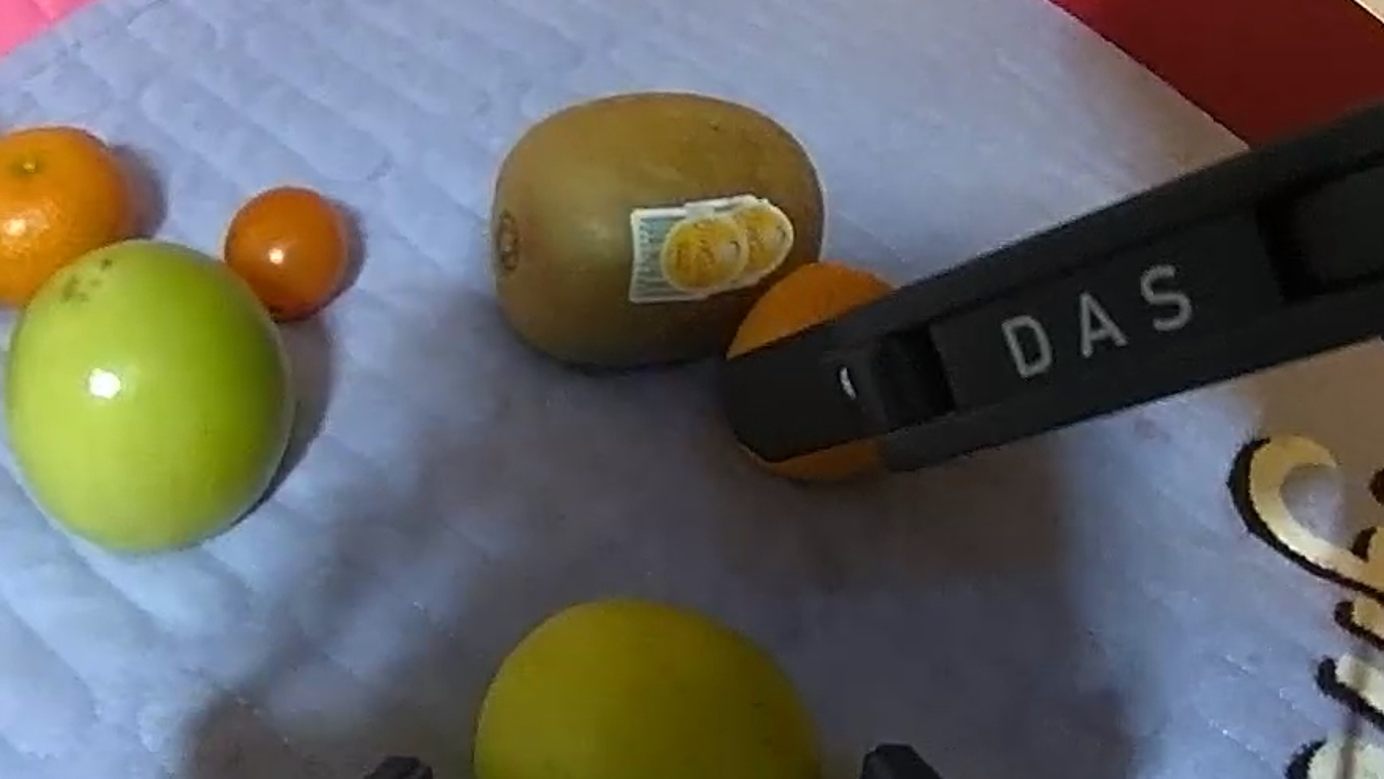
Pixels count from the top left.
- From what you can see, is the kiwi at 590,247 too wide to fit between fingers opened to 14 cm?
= no
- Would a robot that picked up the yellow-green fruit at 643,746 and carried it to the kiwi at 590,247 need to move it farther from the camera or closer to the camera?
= farther
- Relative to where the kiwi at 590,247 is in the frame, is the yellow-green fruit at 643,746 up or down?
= down
